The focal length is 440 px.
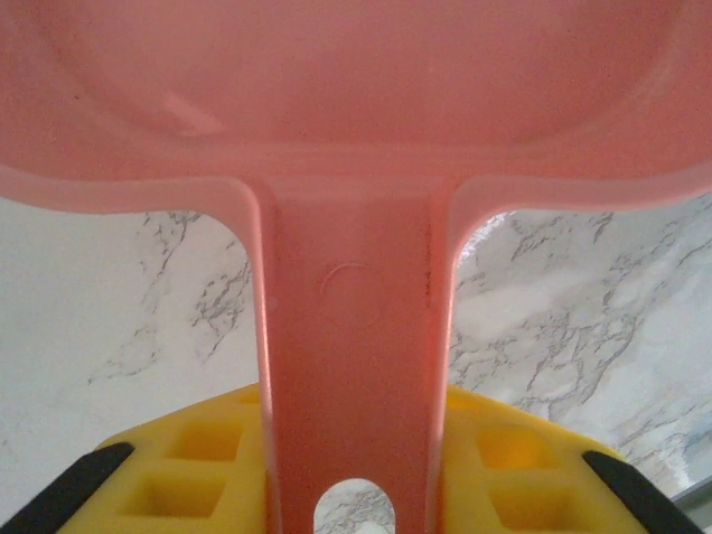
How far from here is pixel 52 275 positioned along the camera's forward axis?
0.129 metres

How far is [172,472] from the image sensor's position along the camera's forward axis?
62mm

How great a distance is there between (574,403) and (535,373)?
2.4 centimetres

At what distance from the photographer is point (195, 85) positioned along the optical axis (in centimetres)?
8.7

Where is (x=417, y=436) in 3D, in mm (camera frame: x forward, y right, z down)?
(64, 9, 25)

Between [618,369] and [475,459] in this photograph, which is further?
[618,369]

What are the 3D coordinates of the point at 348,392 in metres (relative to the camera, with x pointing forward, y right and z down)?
(0.063, -0.001, 0.018)

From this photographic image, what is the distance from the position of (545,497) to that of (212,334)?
0.362ft

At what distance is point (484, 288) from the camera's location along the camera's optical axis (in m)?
0.135

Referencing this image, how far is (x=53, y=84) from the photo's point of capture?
0.259 ft

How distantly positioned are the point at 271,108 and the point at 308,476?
0.224 ft

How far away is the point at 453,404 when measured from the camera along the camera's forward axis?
8.2 cm

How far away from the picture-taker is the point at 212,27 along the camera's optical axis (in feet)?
0.274

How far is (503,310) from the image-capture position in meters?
0.139

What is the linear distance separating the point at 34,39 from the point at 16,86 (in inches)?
0.49

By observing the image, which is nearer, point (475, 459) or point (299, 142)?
point (475, 459)

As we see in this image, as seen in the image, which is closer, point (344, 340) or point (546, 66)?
point (344, 340)

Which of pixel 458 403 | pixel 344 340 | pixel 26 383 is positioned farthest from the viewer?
pixel 26 383

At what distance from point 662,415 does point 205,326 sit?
0.172m

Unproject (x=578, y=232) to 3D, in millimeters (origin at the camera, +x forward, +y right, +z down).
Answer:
(126, 64, -10)

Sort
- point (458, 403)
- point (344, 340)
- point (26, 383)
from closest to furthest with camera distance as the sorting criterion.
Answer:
point (344, 340)
point (458, 403)
point (26, 383)

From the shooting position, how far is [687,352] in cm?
15.0

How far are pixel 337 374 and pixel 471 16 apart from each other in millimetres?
71
